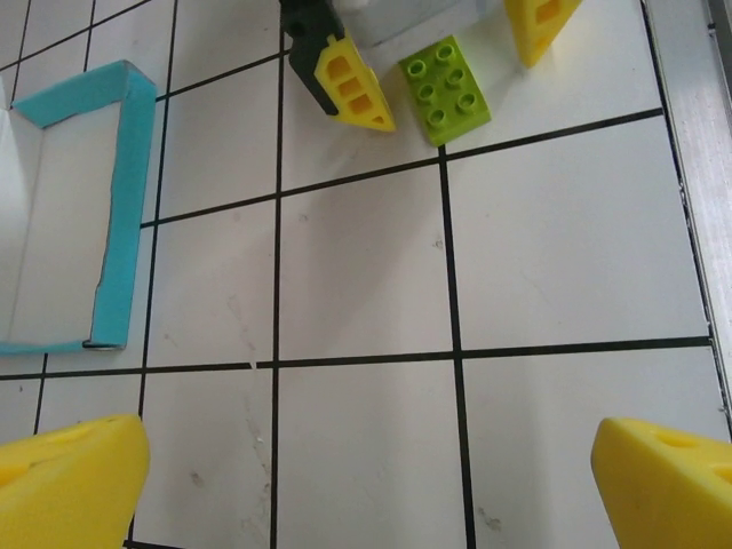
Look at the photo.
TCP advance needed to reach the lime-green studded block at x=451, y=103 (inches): 6.9
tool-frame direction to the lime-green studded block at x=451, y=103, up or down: up
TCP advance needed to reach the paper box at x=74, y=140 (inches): 12.2
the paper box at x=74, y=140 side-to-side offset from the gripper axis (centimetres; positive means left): +24.1
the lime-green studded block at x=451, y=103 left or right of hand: right
